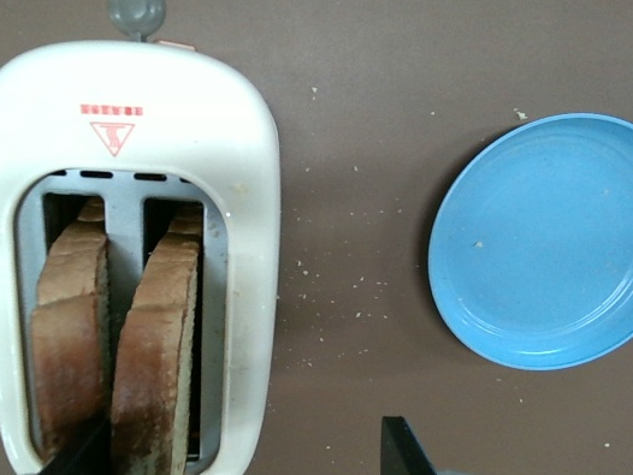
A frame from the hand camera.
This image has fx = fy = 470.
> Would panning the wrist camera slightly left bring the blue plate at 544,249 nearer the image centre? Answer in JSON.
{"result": "no"}
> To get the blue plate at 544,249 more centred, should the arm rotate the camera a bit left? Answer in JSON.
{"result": "no"}
